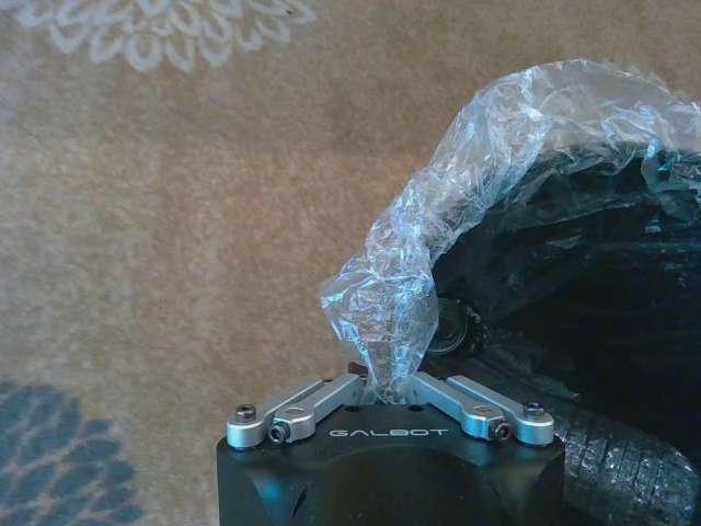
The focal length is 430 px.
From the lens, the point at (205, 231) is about 0.450 m away.
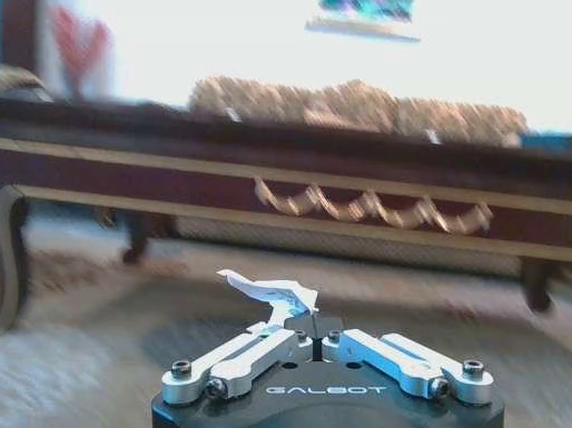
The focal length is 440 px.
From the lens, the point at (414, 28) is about 2.850 m away.
